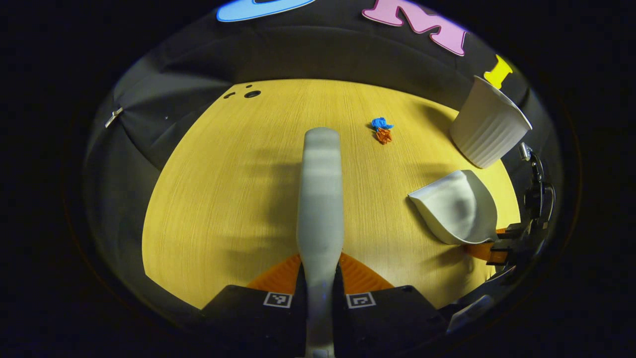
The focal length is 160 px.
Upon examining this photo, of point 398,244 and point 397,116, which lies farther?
point 397,116

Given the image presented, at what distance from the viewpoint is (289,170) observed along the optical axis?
0.791ft

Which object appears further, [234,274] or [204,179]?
[204,179]

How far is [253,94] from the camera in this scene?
0.37 m

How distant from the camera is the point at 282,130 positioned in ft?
0.94

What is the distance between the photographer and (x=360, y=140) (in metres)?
0.28

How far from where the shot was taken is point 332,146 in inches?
5.57

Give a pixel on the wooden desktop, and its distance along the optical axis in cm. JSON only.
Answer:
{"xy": [224, 199], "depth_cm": 21.0}

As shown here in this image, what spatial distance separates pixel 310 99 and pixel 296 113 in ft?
0.25

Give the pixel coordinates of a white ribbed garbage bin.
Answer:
[489, 125]

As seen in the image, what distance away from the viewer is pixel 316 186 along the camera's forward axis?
0.12 m

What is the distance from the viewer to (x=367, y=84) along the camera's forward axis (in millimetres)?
424

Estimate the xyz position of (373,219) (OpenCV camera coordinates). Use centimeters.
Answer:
(7.8, 5.9, 20.7)

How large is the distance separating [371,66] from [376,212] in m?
0.47

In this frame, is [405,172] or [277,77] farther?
[277,77]

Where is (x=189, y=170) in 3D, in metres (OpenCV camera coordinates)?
(-0.247, -0.025, 0.234)

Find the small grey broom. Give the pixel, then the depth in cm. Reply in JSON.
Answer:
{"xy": [321, 199], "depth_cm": 11.7}

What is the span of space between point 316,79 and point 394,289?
0.58 m

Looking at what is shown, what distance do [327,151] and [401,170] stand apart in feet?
0.59

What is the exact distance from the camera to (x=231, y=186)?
222 millimetres
